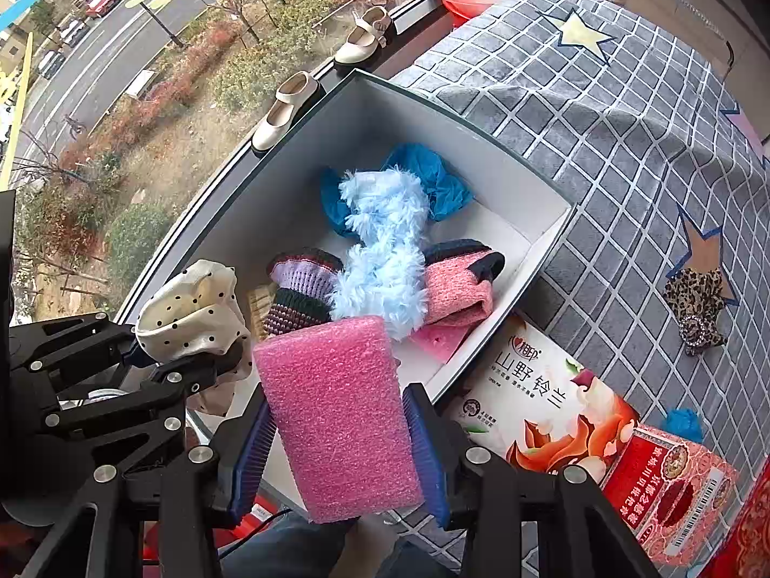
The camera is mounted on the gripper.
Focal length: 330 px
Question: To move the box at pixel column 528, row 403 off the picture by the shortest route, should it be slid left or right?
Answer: right

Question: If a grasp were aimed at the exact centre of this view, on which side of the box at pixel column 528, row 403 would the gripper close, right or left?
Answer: left

